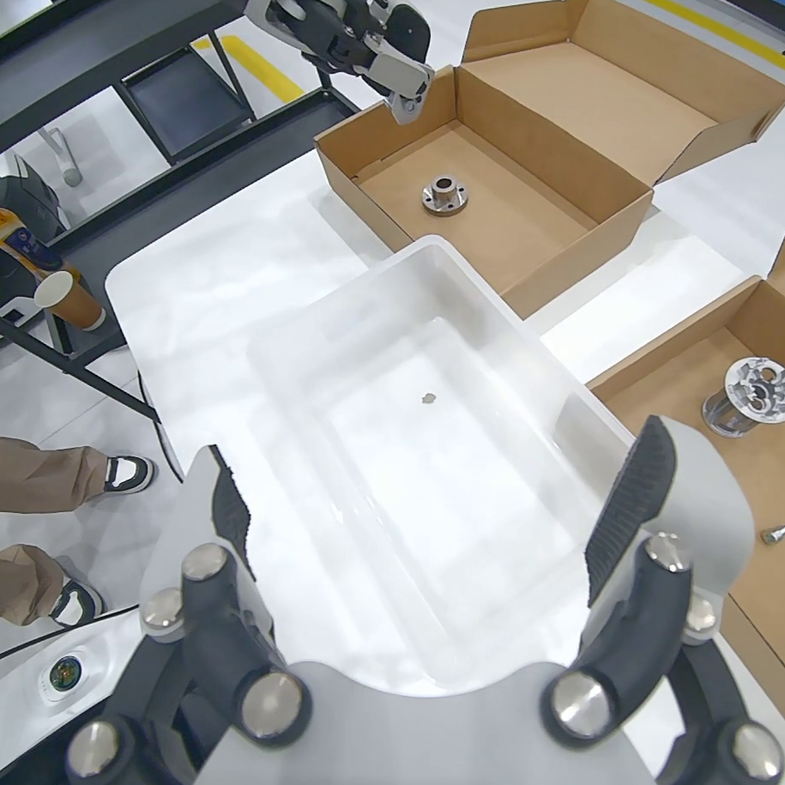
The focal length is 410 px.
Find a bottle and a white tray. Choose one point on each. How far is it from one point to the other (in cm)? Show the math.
Bottle: at (9, 238), depth ≈ 68.3 cm
White tray: at (437, 452), depth ≈ 38.0 cm
Difference across the image ≈ 85.4 cm
Depth difference = 68.3 − 38.0 = 30.3 cm
Distance = √(difference across the image² + depth difference²) = √(85.4² + 30.3²) = 90.6 cm
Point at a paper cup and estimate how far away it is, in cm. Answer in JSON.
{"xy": [59, 292], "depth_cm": 71.0}
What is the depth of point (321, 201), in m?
0.510
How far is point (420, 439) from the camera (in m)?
0.385
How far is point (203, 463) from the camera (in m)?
0.101
